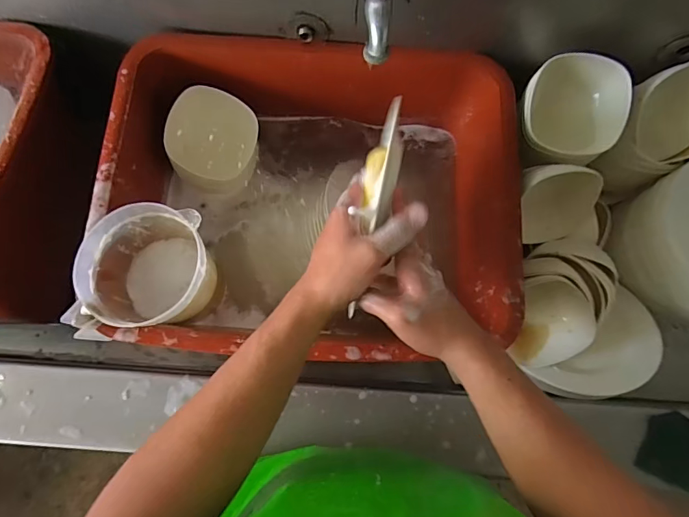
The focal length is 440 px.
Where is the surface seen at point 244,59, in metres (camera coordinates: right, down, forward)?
(-0.150, -0.296, 0.644)

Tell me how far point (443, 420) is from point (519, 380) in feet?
0.872

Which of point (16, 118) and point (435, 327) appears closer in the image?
point (435, 327)

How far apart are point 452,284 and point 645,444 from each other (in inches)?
12.52

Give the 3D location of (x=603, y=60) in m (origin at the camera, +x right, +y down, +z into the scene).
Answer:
(0.343, -0.264, 0.604)

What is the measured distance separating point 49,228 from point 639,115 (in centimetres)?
89.3

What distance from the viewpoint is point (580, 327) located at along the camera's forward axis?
0.628 m

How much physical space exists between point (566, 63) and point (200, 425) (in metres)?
0.637

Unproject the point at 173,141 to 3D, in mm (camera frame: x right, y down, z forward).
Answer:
(-254, -172, 633)

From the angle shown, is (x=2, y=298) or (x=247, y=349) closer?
(x=247, y=349)

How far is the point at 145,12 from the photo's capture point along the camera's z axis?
23.05 inches

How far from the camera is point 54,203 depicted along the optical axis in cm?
66.9

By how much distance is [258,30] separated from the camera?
0.624 m

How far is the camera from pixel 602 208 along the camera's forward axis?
69.7 centimetres

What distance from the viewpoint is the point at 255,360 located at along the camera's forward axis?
13.86 inches

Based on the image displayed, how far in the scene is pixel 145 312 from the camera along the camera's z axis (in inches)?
23.76

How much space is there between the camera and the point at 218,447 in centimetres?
33.3

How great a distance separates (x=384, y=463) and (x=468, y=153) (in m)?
0.495

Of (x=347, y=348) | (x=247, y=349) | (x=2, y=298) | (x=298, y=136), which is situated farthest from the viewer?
(x=298, y=136)

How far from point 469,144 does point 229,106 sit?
375 mm

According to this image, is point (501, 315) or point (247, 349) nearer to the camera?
point (247, 349)

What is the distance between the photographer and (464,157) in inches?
28.26

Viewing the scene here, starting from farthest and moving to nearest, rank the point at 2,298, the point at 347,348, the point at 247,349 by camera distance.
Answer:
the point at 2,298
the point at 347,348
the point at 247,349
